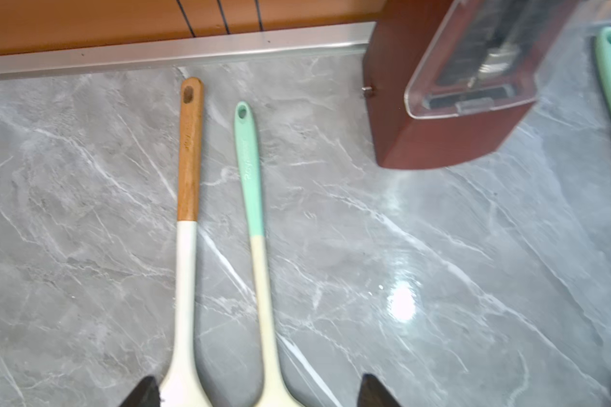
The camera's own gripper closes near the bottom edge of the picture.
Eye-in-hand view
[request] gap between jaw tips and the wooden handle at (191,89) in cm? Number only.
[reply] 25.4
